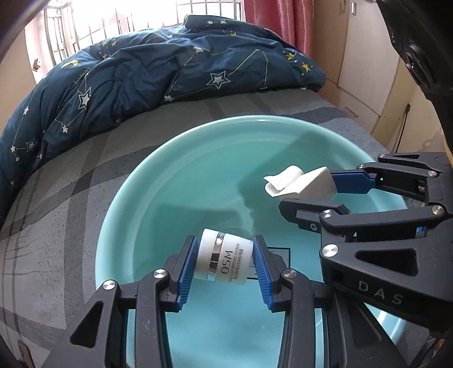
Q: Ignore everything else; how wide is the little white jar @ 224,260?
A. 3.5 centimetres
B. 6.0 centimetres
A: A
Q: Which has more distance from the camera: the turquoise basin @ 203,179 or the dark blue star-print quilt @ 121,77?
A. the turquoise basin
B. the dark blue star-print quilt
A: B
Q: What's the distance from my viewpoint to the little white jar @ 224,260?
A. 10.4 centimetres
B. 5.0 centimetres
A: A
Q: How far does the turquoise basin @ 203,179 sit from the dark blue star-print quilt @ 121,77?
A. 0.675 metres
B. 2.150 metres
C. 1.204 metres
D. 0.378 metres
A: D
